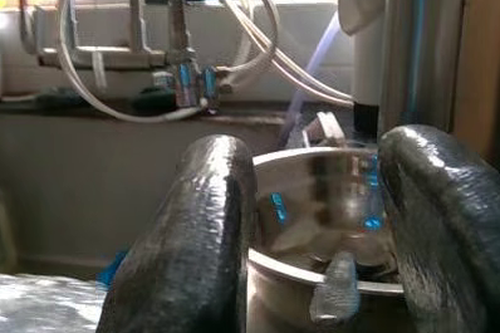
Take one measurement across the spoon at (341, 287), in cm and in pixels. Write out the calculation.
Physical size: about 1.4 cm
Endpoints: (315, 287), (358, 287)
Size in the image = 358 - 315 = 43 px
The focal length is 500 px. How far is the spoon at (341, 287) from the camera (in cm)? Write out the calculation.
Depth = focal length * physical size / size in the image = 500 * 1.4 / 43 = 16.3 cm
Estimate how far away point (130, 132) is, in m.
0.650
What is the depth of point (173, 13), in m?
0.459
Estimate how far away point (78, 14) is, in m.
0.671
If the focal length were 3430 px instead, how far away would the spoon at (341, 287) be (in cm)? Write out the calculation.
Depth = focal length * physical size / size in the image = 3430 * 1.4 / 43 = 111.7 cm
